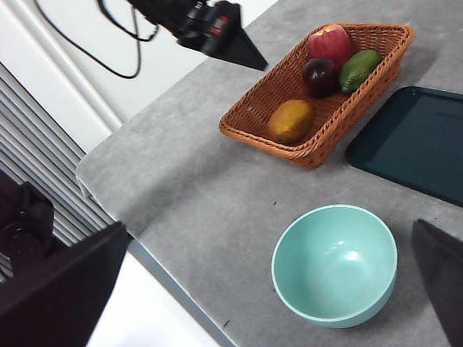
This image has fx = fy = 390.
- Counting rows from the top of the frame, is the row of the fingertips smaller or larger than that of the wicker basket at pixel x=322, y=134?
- Larger.
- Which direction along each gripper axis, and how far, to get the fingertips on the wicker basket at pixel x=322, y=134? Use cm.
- Right 6.7 cm, down 9.8 cm and forward 35.2 cm.
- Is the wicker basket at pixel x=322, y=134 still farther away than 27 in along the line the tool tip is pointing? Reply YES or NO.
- NO.
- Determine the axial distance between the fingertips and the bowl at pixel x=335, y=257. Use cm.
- 22.9 cm.
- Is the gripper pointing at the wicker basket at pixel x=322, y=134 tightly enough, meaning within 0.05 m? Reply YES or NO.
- NO.
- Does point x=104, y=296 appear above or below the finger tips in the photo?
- Below.
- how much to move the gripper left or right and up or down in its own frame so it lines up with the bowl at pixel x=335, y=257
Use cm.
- Right 6.9 cm and down 18.9 cm.
